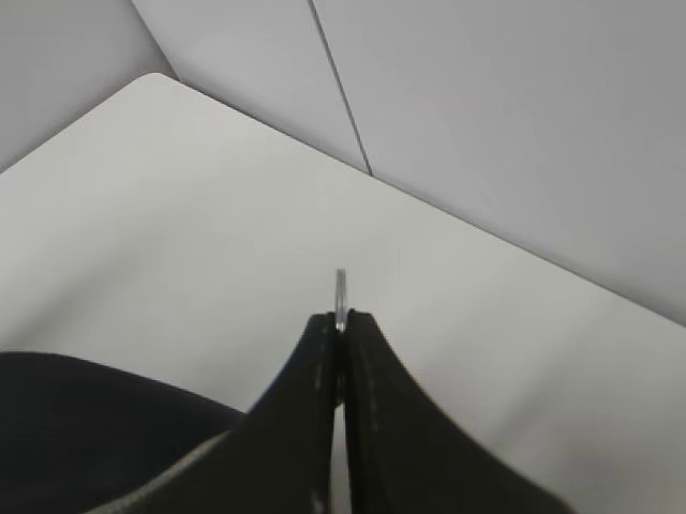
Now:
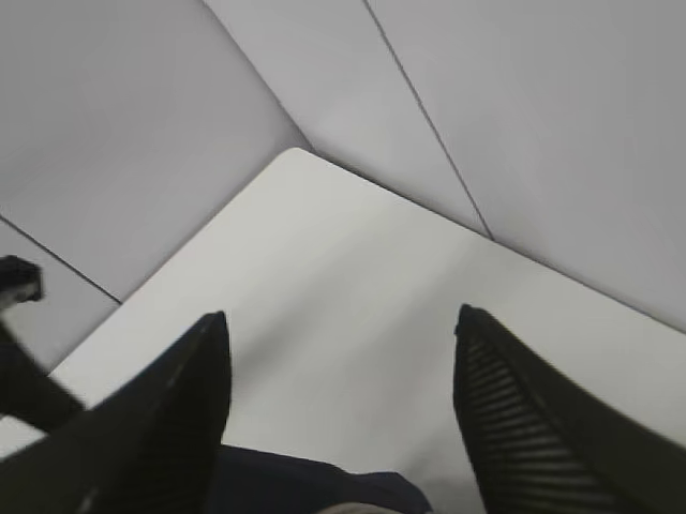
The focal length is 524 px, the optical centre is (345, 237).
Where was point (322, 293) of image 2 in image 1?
[175, 230]
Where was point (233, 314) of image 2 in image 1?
[60, 252]
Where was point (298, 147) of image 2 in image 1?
[159, 72]
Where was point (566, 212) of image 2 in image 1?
[459, 132]
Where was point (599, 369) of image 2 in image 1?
[477, 306]
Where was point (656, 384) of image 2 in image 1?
[533, 320]
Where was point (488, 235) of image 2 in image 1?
[367, 170]
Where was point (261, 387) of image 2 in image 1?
[89, 334]
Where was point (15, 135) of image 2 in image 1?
out of view
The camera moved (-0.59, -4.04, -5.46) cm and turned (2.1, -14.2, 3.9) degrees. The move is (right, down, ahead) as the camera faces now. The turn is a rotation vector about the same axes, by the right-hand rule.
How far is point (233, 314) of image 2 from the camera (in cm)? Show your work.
Match in image 1: (60, 252)
Lens distortion: small
Corrected for the turn = (60, 252) rotated by (-2.1, 14.2, -3.9) degrees = (213, 282)
Parallax in y = 282 - 314 = -32 px
Pixels from centre = 282 - 237 = 45 px
Depth = (focal length * move down - pixels from centre * move ahead) / parallax = (524 * (-4.04) - 45 * (-5.46)) / (-32) = (-2116.96 - (-245.7)) / (-32) = -1871.26 / (-32) = 58.5 cm
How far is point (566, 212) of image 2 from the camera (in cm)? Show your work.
Match in image 1: (459, 132)
Lens distortion: small
Corrected for the turn = (459, 132) rotated by (-2.1, 14.2, -3.9) degrees = (597, 131)
Parallax in y = 131 - 212 = -81 px
Pixels from centre = 131 - 237 = -106 px
Depth = (focal length * move down - pixels from centre * move ahead) / parallax = (524 * (-4.04) - (-106) * (-5.46)) / (-81) = (-2116.96 - 578.76) / (-81) = -2695.72 / (-81) = 33.3 cm
